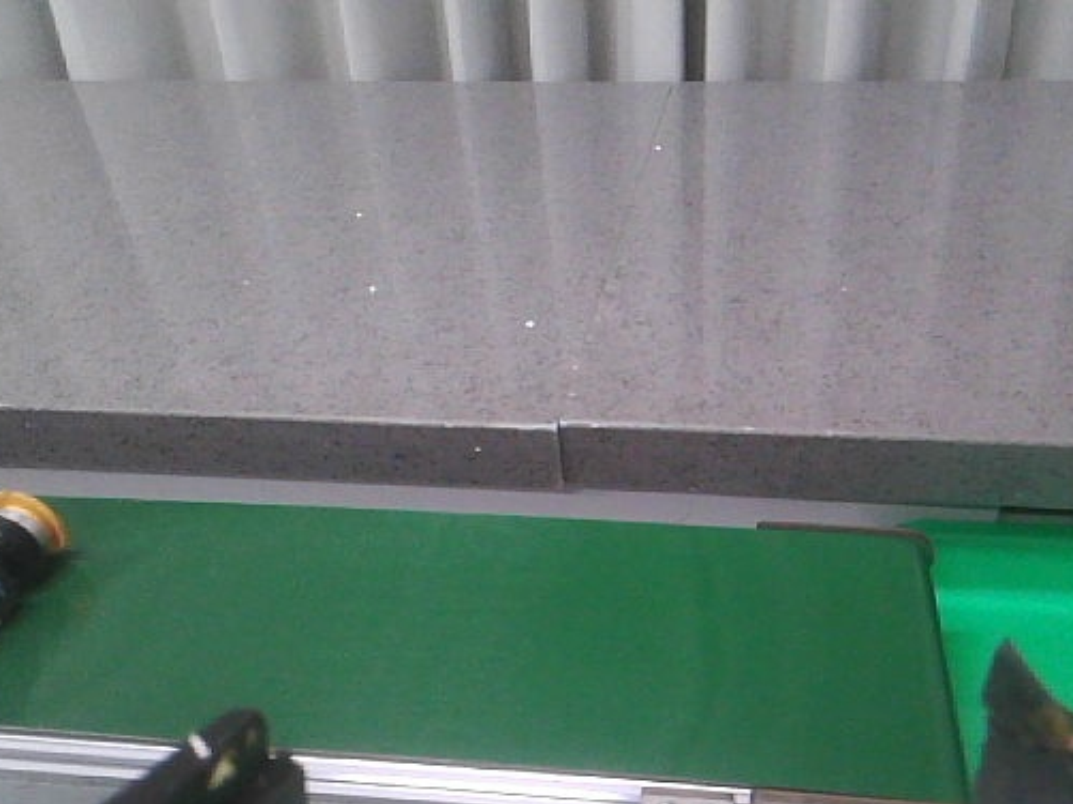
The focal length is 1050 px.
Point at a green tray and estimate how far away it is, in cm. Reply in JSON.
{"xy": [578, 646], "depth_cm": 43.4}
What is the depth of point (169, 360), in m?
0.598
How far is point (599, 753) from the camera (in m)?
0.390
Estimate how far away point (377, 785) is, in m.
0.394
